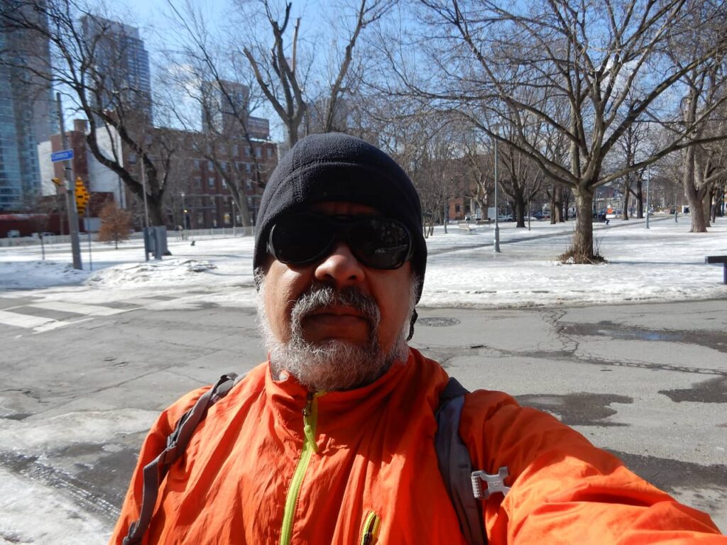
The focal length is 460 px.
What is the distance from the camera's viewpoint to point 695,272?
11156 millimetres

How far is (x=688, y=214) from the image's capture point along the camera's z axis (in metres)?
71.1

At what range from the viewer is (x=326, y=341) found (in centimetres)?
129

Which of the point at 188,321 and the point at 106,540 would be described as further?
the point at 188,321

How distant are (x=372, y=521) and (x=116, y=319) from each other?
29.6ft

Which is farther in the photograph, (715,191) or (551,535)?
(715,191)

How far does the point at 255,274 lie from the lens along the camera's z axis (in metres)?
1.67

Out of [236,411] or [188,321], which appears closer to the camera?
[236,411]

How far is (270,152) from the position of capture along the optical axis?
2781 inches

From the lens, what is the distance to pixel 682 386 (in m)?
4.28

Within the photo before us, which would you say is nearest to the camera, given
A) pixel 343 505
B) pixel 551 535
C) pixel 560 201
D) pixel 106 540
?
pixel 551 535

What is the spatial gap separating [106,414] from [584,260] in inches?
510

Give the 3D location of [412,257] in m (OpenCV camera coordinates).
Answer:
(0.16, -0.05, 1.48)

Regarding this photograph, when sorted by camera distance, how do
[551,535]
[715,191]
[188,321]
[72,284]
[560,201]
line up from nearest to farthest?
1. [551,535]
2. [188,321]
3. [72,284]
4. [715,191]
5. [560,201]

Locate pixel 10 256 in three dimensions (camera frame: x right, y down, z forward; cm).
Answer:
(-2001, -90, 2631)

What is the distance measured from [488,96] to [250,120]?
1060 inches

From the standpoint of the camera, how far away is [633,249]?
1805 cm

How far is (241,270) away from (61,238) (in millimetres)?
35998

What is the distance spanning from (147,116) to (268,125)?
1914 centimetres

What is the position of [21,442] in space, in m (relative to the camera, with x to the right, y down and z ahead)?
(-2.68, 1.34, 3.65)

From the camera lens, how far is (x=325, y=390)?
1.32 metres

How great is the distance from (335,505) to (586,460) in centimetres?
60

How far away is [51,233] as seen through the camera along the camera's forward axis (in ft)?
187
